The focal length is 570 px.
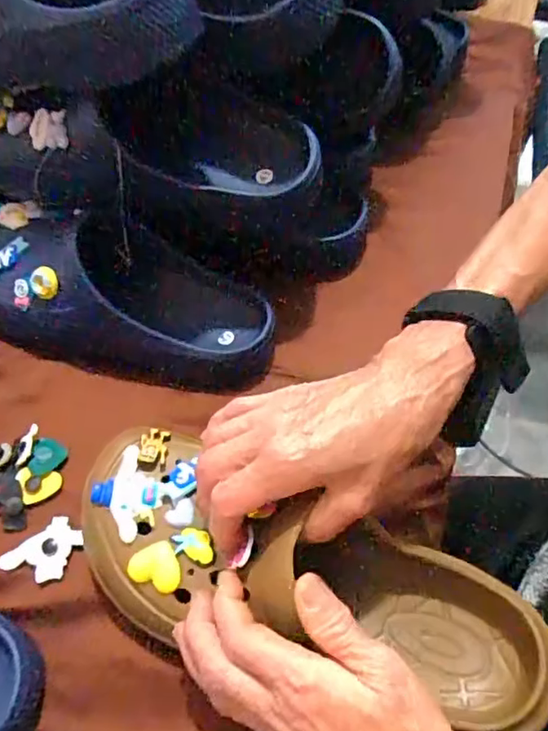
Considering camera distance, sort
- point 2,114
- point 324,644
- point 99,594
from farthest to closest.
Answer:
1. point 2,114
2. point 99,594
3. point 324,644

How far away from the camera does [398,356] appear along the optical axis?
0.30 m

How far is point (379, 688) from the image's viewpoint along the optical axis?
0.834 ft

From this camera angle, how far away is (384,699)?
0.823 feet

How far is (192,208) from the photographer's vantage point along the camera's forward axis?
1.496ft

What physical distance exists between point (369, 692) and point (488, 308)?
0.20m

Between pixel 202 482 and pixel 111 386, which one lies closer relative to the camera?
pixel 202 482

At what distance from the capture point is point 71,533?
0.39 metres

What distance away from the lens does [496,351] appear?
29.8cm

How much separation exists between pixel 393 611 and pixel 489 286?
0.677ft

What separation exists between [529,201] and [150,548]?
12.05 inches

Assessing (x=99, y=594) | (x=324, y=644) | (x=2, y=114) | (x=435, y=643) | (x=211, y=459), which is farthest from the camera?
(x=2, y=114)

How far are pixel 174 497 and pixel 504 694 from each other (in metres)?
0.22

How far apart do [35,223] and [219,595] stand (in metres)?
0.34

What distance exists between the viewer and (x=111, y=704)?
0.34 m

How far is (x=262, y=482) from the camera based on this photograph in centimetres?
27.7

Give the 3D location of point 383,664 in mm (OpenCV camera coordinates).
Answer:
(51, 139, 261)

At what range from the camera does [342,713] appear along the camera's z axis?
25.0cm

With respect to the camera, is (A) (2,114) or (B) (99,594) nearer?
(B) (99,594)

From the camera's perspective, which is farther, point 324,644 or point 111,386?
point 111,386

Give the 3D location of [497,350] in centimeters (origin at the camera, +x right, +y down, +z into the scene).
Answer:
(12.0, -0.8, 29.8)

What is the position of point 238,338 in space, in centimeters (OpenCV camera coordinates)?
(-2.9, -2.2, 47.1)

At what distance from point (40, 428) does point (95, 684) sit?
0.19 meters
